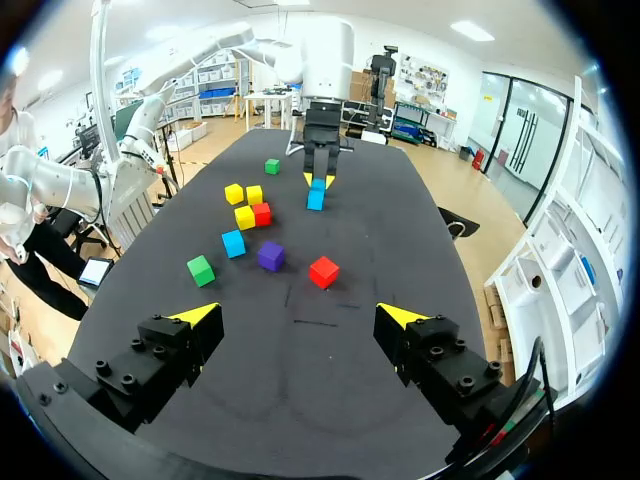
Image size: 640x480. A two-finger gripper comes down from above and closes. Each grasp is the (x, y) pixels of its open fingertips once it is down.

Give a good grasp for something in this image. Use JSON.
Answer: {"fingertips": [[189, 282], [217, 267]]}

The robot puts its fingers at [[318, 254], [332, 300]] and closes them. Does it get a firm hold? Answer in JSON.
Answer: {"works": true}

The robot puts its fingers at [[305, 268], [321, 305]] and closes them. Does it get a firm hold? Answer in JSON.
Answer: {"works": false, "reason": "slips"}

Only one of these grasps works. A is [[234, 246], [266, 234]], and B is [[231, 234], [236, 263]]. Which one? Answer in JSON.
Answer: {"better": "B", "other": "finger_hits_object"}

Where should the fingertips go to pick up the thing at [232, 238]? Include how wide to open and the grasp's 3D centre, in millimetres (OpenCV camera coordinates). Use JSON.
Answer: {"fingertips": [[220, 252], [249, 243]], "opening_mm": 51, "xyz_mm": [-118, 25, 334]}

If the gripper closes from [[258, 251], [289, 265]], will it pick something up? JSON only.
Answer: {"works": true}

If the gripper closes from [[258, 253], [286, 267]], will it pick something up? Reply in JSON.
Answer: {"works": true}

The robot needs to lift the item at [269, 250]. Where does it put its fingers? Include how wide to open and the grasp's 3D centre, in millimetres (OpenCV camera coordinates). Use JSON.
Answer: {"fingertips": [[254, 258], [284, 268]], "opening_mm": 52, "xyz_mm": [-57, 46, 317]}

